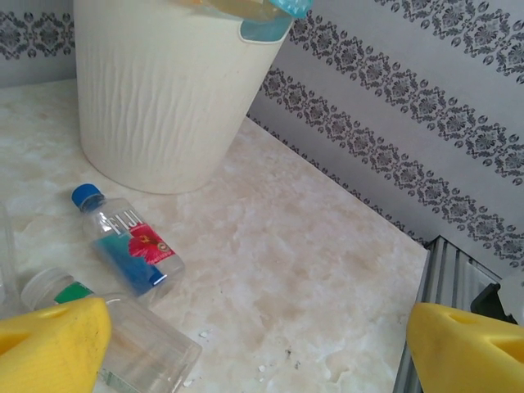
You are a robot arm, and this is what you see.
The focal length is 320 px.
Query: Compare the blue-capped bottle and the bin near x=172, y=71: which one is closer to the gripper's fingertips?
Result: blue-capped bottle
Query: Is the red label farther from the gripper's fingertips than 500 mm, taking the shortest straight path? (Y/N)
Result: N
